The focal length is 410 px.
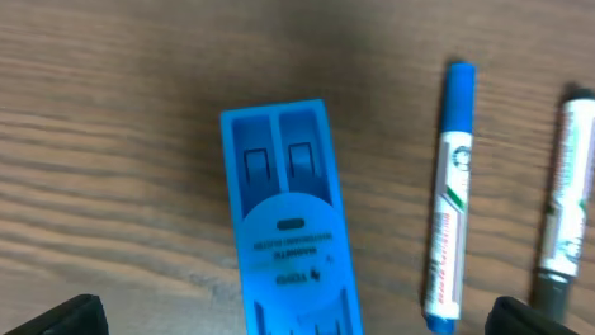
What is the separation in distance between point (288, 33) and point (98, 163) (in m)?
0.12

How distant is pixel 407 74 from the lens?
0.23 metres

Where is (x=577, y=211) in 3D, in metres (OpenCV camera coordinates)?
(0.142, 0.022, 0.209)

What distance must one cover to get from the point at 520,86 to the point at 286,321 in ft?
0.60

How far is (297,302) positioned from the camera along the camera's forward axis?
0.18 m

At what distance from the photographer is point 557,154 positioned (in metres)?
0.23

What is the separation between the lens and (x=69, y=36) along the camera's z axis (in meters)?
0.22

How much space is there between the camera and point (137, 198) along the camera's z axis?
0.21m

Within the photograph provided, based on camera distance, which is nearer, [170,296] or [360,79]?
[170,296]

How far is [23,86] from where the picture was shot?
0.711 feet

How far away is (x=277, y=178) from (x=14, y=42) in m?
0.16

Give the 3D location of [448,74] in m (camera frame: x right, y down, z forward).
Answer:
(0.082, -0.051, 0.226)

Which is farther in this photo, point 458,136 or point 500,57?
point 500,57

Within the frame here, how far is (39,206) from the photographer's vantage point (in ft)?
0.68

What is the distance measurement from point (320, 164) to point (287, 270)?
0.173 feet

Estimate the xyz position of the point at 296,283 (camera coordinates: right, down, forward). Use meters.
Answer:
(-0.001, 0.052, 0.184)

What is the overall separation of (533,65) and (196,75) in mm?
191

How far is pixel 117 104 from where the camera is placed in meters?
0.22

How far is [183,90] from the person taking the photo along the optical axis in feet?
0.73

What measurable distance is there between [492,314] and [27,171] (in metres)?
0.22
